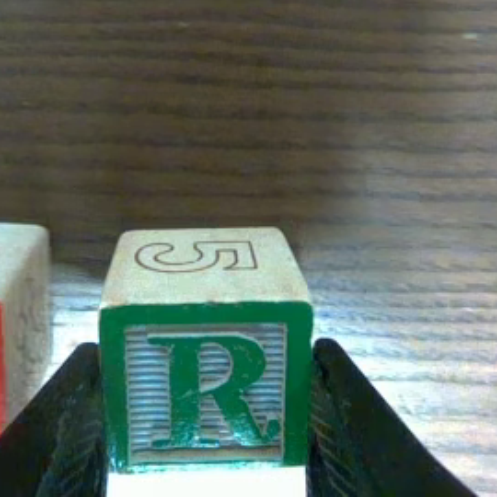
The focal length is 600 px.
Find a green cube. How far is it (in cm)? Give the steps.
Location: (203, 310)
Opposite edges: (102, 351), (310, 346)
Size in the image = √((310 - 102)² + (351 - 346)²) = 208 px
Real size ≈ 2.9 cm
Depth = focal length × real size / size in the image = 600 × 2.9 / 208 = 8.4 cm
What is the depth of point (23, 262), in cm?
9.5
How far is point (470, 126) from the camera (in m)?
0.108
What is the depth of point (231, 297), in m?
0.084
